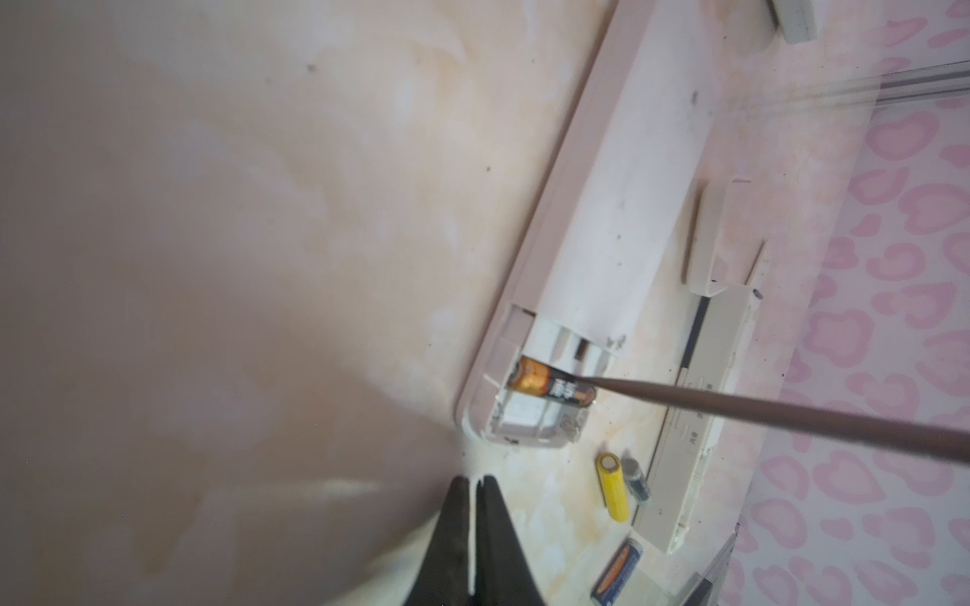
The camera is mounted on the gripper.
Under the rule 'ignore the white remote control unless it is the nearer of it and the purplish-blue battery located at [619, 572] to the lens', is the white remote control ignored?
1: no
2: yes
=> 1
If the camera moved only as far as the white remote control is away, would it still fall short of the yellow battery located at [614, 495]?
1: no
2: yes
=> 2
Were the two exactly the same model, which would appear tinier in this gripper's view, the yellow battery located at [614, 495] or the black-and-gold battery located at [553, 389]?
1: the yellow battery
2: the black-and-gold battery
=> 1
